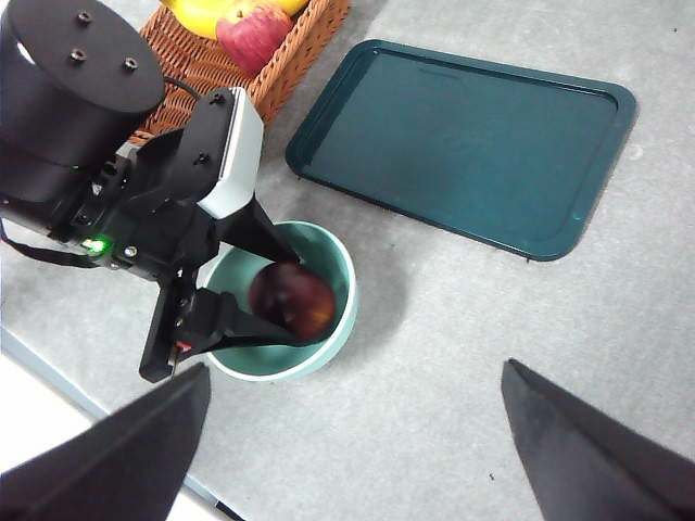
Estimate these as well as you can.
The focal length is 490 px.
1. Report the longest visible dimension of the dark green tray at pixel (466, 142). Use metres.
About 0.27 m
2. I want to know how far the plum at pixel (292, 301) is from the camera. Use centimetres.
About 33 cm
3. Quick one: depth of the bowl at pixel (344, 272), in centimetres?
About 34 cm
